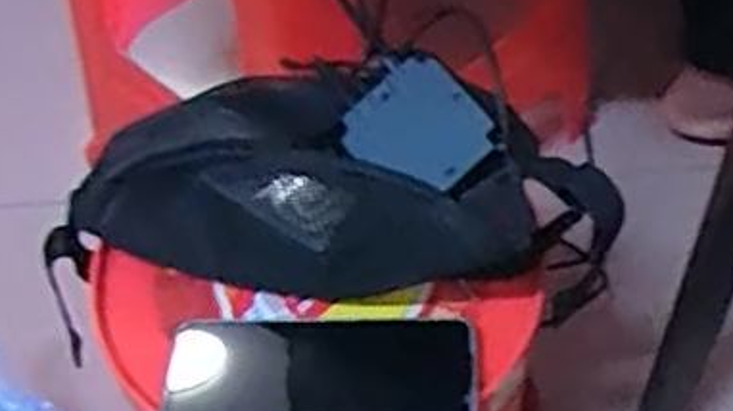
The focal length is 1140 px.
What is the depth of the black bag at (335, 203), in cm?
67.7
